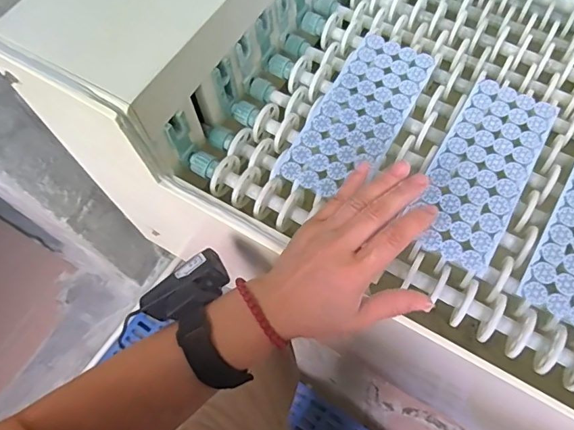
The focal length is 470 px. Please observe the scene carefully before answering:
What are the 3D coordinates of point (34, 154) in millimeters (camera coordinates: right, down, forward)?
(-416, -100, 799)

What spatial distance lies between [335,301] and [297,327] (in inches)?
1.54

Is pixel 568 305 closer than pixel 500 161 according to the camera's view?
Yes

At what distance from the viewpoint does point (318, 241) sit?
0.34 meters

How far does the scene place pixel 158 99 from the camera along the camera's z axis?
37.5cm

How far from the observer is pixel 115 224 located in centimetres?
107.4

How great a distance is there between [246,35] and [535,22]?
1.036ft

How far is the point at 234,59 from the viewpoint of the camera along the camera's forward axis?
442 mm

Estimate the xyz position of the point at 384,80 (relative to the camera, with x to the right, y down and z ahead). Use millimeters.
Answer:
(95, -131, 457)

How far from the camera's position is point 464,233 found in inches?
15.09

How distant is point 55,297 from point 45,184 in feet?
2.04

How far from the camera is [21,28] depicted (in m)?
0.39

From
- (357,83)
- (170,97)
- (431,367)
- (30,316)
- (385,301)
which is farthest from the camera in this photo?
(30,316)

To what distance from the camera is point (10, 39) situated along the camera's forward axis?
38.5cm

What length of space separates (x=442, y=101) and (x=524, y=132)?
0.282 ft

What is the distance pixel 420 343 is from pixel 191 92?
0.98 m

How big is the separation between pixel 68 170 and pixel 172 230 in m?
0.34

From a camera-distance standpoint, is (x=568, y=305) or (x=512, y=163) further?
(x=512, y=163)

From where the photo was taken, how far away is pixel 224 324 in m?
0.35

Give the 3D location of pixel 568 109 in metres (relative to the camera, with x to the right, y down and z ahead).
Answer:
(0.277, -0.103, 0.451)

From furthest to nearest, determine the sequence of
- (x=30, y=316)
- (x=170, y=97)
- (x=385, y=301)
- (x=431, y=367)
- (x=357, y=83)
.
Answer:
(x=30, y=316) → (x=431, y=367) → (x=357, y=83) → (x=170, y=97) → (x=385, y=301)

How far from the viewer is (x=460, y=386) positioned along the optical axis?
1.13 m
